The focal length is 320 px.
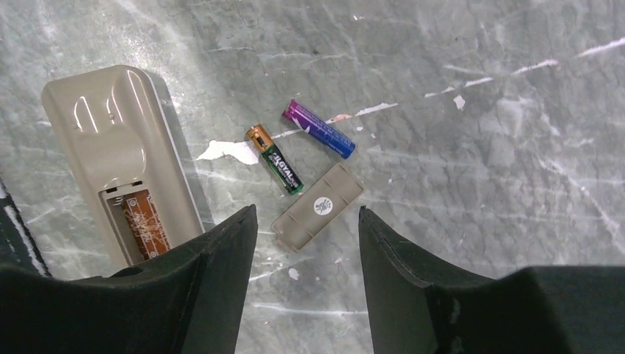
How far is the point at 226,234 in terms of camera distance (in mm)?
107

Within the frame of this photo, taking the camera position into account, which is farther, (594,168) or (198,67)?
(594,168)

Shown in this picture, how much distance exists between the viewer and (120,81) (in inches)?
5.85

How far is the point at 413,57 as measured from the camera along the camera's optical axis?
177 mm

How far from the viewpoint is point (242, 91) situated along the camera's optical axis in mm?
172

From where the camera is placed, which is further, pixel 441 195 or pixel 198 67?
pixel 441 195

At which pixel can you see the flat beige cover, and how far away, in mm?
(318,207), 188 mm

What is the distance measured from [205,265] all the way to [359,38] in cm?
14.1

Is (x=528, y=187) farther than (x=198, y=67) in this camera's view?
Yes

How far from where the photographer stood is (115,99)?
148 millimetres

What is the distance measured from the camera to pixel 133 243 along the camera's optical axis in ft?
0.555

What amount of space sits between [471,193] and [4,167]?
10.40 inches

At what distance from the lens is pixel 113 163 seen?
15.2 cm

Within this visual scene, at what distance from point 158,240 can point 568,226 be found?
25.6 cm

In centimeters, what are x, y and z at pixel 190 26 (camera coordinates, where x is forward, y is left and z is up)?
(16.2, 6.5, 7.6)

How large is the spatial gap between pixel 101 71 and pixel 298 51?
0.313 ft

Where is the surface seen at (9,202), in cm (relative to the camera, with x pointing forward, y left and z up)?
(17.2, 16.7, -1.5)

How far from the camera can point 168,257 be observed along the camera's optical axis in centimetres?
8.8
